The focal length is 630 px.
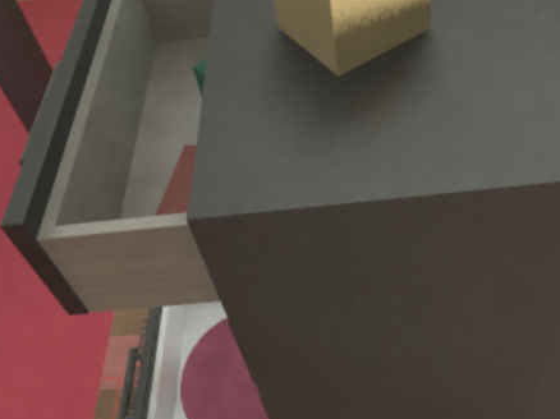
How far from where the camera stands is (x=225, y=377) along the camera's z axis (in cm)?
81.4

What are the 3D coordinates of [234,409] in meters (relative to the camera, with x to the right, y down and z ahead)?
(-0.056, 0.248, 0.784)

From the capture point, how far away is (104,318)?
1.879 meters

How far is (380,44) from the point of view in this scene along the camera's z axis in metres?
0.323

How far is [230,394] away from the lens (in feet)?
2.619

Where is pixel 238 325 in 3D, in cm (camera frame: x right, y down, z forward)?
(-2.2, 6.2, 34.2)

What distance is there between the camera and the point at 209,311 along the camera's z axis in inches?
34.96

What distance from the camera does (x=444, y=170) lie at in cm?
26.9

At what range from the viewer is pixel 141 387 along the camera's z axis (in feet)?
2.399

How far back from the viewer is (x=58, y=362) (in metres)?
1.807

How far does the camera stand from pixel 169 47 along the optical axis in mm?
550
